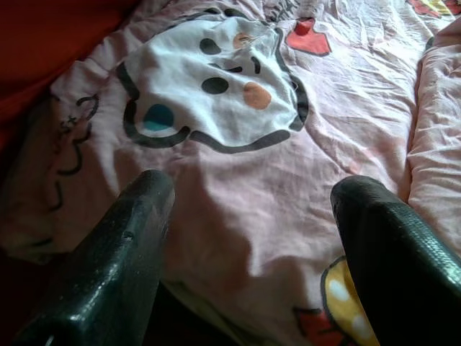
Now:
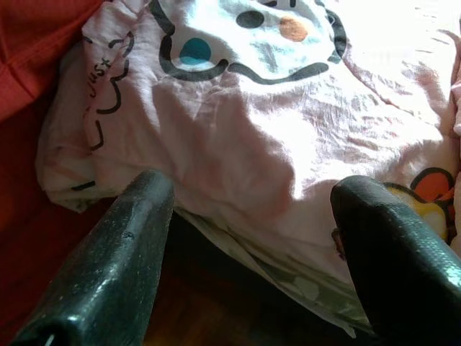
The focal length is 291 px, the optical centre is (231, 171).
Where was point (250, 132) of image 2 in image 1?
[208, 204]
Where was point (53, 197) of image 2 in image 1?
[11, 252]
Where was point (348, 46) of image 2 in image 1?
[311, 112]
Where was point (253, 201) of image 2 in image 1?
[212, 273]
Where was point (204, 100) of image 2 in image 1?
[165, 168]
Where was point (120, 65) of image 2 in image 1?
[83, 128]
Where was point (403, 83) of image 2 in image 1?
[362, 150]
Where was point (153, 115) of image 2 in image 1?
[113, 181]
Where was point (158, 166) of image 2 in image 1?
hidden
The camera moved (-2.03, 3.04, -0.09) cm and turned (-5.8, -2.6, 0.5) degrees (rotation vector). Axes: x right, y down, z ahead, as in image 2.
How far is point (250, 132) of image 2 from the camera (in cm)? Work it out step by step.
Same point in image 1: (208, 204)
Lens distortion: small
With the camera's turn undone = (208, 204) rotated by (5.8, 2.6, -0.5) degrees = (222, 174)
Parallax in y = 174 - 132 = 42 px
Pixels from centre = 174 - 171 = 3 px
Depth = (focal length * move down - pixels from centre * move ahead) / parallax = (291 * 3.04 - 3 * (-0.09)) / 42 = (884.64 - (-0.27)) / 42 = 884.91 / 42 = 21.1 cm
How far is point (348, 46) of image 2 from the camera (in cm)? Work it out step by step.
Same point in image 1: (311, 112)
Lens distortion: small
With the camera's turn undone = (311, 112) rotated by (5.8, 2.6, -0.5) degrees = (327, 79)
Parallax in y = 79 - 46 = 33 px
Pixels from centre = 79 - 171 = -92 px
Depth = (focal length * move down - pixels from centre * move ahead) / parallax = (291 * 3.04 - (-92) * (-0.09)) / 33 = (884.64 - 8.28) / 33 = 876.36 / 33 = 26.6 cm
